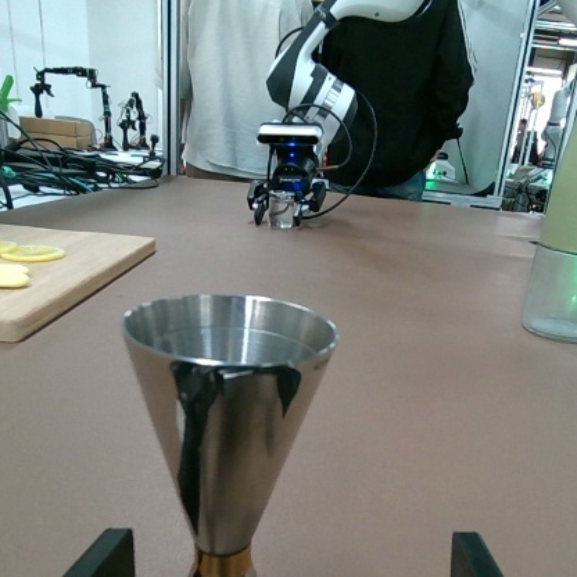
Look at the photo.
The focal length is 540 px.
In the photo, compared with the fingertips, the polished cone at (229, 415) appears higher.
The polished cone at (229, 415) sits 3.0 inches from the gripper's fingertips.
